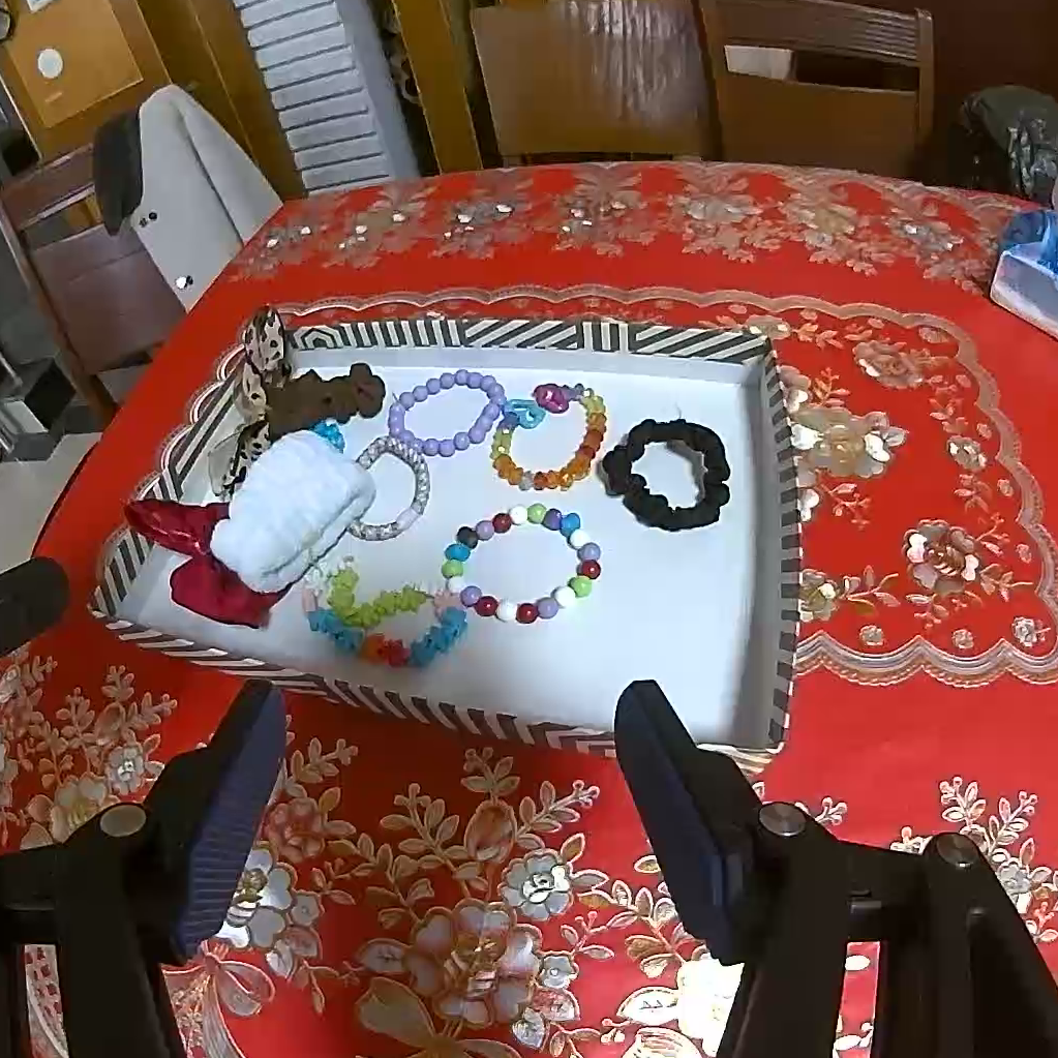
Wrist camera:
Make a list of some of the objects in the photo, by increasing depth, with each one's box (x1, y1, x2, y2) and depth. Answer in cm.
1. beaded bracelet: [442, 504, 602, 624], 28.1 cm
2. beaded bracelet: [307, 605, 467, 667], 28.8 cm
3. dark red scrunchie: [125, 500, 286, 627], 29.0 cm
4. black hair scrunchie: [601, 419, 730, 532], 29.0 cm
5. white fluffy scrunchie: [209, 430, 375, 593], 30.3 cm
6. beaded bracelet: [326, 563, 431, 630], 31.0 cm
7. beaded bracelet: [491, 384, 607, 490], 35.5 cm
8. brown hair scrunchie: [266, 363, 386, 440], 38.3 cm

